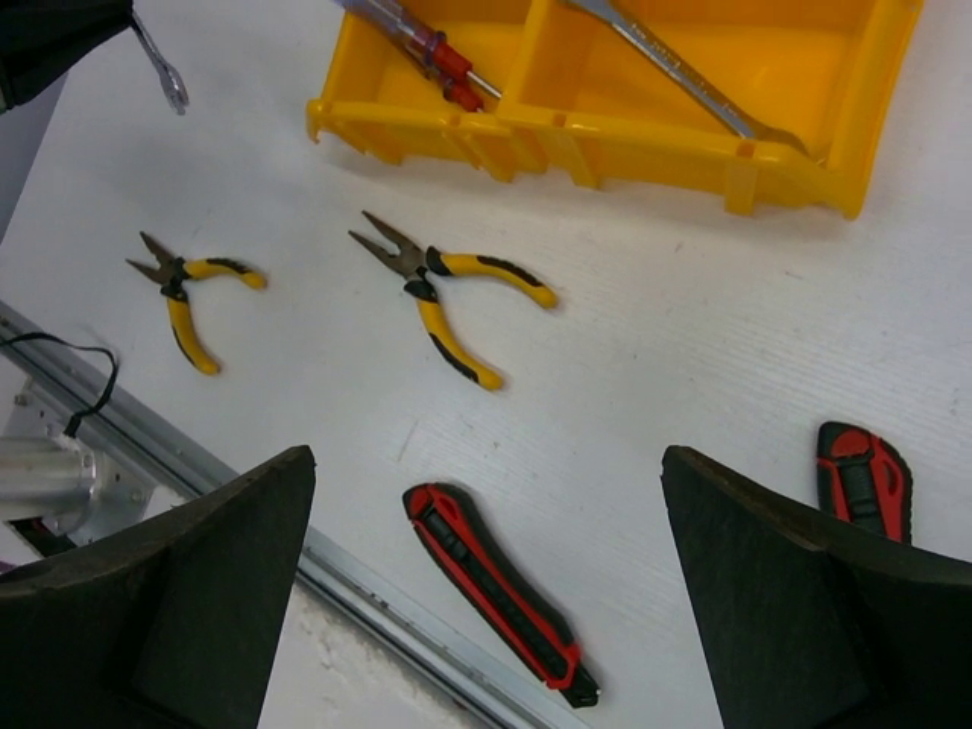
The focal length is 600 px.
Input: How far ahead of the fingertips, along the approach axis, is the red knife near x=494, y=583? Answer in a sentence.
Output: For the fingertips to be even with the red knife near x=494, y=583, the arm must advance 2 inches.
